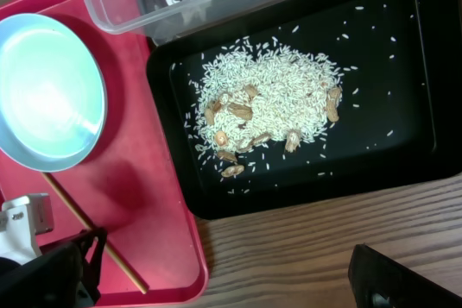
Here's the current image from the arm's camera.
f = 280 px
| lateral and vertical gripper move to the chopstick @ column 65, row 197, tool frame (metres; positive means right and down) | (-0.20, 0.14) |
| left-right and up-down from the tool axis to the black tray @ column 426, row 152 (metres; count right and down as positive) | (0.21, 0.04) |
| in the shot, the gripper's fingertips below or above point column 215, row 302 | above |
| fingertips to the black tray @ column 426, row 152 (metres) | 0.28 |
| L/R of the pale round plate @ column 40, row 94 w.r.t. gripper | left |
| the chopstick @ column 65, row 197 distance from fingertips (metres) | 0.35 |
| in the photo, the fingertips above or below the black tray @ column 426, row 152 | below |
